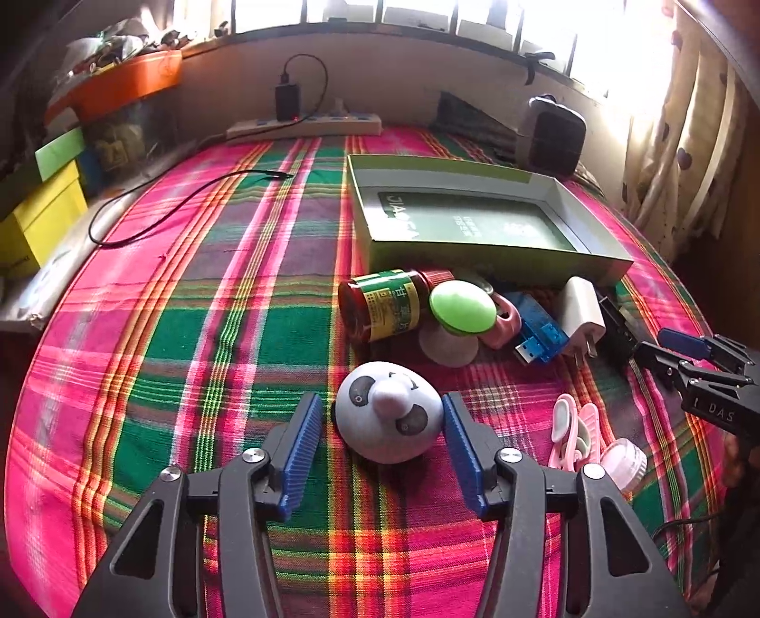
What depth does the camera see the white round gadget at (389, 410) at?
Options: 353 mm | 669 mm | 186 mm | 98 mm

98 mm

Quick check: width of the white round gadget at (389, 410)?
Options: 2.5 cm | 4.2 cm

4.2 cm

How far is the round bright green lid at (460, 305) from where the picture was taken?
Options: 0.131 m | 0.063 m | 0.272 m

0.131 m

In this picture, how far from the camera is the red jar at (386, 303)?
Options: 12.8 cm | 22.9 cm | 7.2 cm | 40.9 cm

12.8 cm

